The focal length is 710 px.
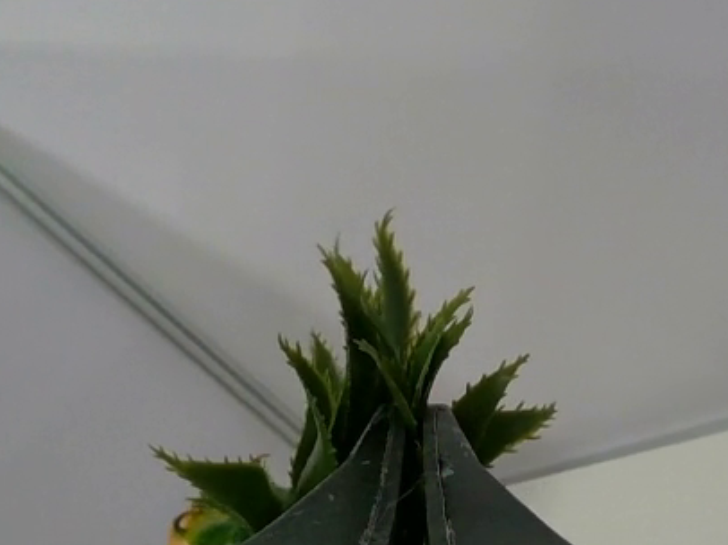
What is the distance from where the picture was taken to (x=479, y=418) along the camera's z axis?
0.503 feet

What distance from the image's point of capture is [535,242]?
63.7cm

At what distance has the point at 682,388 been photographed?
0.661 m

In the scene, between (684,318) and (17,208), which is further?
(17,208)

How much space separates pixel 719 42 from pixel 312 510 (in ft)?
1.600

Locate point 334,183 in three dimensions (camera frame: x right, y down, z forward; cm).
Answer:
(-2.7, -8.6, 70.3)

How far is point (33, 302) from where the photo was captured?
90.1 centimetres

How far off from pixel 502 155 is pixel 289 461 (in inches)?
23.65

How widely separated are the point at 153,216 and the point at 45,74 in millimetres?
183

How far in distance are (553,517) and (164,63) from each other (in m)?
0.612

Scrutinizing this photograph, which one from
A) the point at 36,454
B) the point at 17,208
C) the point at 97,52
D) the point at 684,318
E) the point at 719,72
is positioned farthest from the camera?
the point at 17,208

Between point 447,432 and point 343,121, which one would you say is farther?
point 343,121

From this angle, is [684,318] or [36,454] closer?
[684,318]

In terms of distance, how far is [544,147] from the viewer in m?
0.574

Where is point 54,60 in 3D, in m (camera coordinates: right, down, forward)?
(-0.316, -0.217, 0.771)

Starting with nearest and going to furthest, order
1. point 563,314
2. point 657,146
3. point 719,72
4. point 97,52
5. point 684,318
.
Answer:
point 719,72 → point 657,146 → point 684,318 → point 563,314 → point 97,52

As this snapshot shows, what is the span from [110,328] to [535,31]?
66.8 centimetres

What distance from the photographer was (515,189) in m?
0.612

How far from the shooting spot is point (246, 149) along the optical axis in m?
0.729

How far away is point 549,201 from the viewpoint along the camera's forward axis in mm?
604

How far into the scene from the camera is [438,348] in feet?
0.477

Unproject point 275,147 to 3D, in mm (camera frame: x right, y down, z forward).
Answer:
(-85, -121, 710)

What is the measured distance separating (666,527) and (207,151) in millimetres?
583
